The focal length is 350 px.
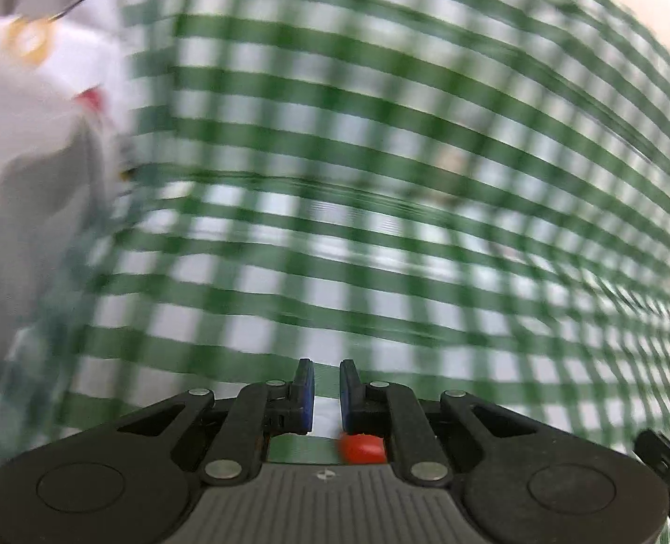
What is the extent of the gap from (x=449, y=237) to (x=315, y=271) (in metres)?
0.182

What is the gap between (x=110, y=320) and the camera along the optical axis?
235 mm

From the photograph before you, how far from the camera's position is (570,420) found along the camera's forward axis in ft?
0.913

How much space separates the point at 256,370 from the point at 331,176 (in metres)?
0.238

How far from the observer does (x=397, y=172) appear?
39.1cm

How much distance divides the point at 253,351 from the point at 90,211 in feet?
0.680

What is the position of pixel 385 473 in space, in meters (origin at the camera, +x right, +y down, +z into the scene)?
(0.010, 0.038, 0.058)

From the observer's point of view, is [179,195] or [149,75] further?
[179,195]

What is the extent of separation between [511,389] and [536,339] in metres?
0.083

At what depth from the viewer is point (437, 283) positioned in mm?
358

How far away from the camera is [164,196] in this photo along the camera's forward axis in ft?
1.146

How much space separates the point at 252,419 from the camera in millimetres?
79

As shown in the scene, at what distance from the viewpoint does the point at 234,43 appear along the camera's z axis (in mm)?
288

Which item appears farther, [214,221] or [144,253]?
[214,221]

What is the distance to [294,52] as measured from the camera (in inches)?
11.85

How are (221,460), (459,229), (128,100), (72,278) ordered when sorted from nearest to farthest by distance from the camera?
(221,460), (72,278), (128,100), (459,229)

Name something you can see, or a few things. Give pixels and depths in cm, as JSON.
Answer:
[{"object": "red fruit", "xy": [362, 447], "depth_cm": 21.3}]

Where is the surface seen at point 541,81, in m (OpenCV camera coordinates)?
(0.244, -0.226, 0.313)
